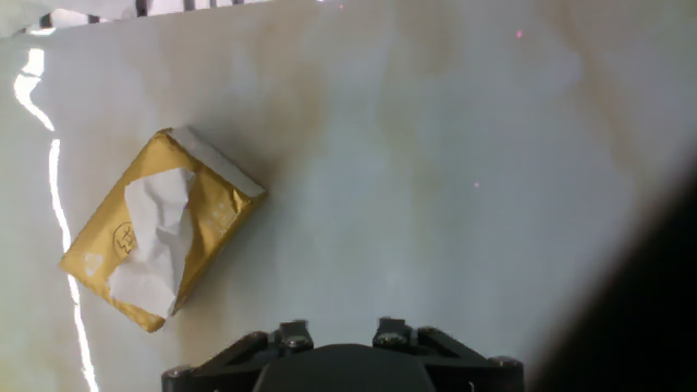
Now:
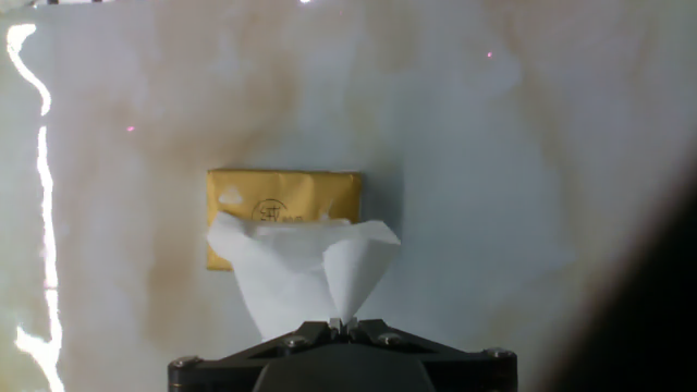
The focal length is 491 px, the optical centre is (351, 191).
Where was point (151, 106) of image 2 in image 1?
hidden
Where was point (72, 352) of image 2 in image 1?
out of view
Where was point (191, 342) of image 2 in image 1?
out of view
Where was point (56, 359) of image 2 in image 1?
out of view
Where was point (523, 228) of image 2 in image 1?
[607, 203]
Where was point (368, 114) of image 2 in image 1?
[398, 117]
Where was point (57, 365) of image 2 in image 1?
out of view
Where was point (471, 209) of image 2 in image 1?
[540, 196]
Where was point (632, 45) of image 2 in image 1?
out of view
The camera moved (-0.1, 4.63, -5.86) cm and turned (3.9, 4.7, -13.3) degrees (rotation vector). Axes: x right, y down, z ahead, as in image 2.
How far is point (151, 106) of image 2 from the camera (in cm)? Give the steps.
Same point in image 1: hidden, so can't triangulate
Depth ~ 46.1 cm
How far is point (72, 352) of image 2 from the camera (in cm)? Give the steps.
Same point in image 1: out of view, so can't triangulate
Depth ~ 48.0 cm
